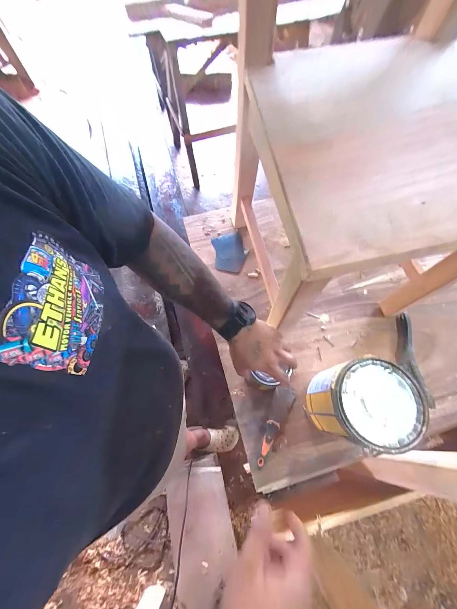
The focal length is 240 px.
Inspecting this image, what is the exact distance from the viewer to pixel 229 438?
3.906ft

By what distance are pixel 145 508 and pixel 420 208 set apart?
1493 mm

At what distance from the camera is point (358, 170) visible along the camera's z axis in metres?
0.319

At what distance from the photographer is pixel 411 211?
287 mm

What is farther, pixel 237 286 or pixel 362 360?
pixel 237 286

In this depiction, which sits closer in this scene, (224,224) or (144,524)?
(224,224)

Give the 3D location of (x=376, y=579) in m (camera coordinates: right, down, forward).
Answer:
(0.668, 1.242, 1.075)

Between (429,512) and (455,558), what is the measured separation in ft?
0.631

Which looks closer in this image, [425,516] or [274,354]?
[274,354]

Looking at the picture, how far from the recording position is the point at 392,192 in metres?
0.304

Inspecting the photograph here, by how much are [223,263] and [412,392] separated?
0.570 metres

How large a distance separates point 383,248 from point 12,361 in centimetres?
34.9

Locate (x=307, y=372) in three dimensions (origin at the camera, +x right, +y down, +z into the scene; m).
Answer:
(0.215, 0.185, 0.650)

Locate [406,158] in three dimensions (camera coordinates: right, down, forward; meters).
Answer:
(0.243, -0.199, 0.326)

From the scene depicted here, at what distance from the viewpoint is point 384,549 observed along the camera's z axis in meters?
1.124

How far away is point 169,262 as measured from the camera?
38.7cm

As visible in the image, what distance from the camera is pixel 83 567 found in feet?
3.407

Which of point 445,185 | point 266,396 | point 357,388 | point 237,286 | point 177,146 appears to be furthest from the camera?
point 177,146

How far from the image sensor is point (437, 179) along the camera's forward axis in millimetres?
314

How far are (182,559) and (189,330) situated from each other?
2.909 feet

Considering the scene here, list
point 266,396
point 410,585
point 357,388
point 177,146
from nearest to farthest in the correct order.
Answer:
1. point 357,388
2. point 266,396
3. point 410,585
4. point 177,146

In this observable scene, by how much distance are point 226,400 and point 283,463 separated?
54.0 cm

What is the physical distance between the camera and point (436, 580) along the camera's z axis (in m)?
1.078
